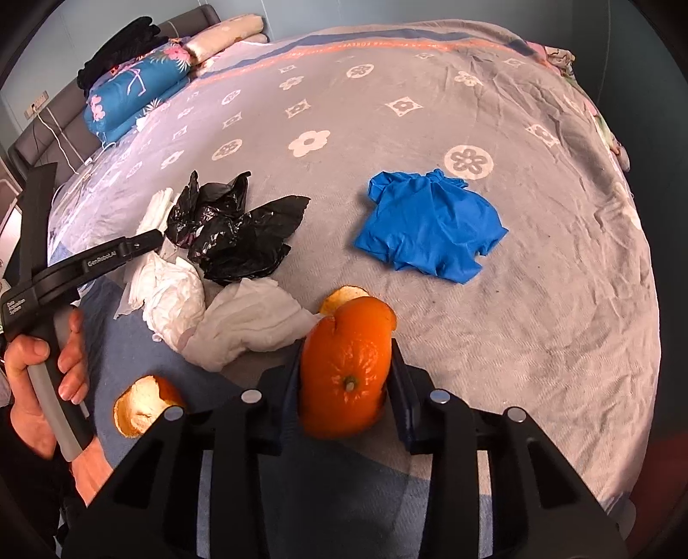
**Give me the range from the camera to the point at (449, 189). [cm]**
The point at (449, 189) sits about 13.5 cm away.

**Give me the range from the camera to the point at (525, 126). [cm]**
The point at (525, 126) sits about 19.5 cm away.

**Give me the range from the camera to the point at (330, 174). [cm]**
The point at (330, 174) sits about 21.2 cm away.

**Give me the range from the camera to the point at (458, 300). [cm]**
The point at (458, 300) sits about 13.3 cm away.

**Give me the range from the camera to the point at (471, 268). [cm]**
The point at (471, 268) sits about 12.7 cm away.

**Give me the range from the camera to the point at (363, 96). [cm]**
The point at (363, 96) sits about 27.3 cm away.

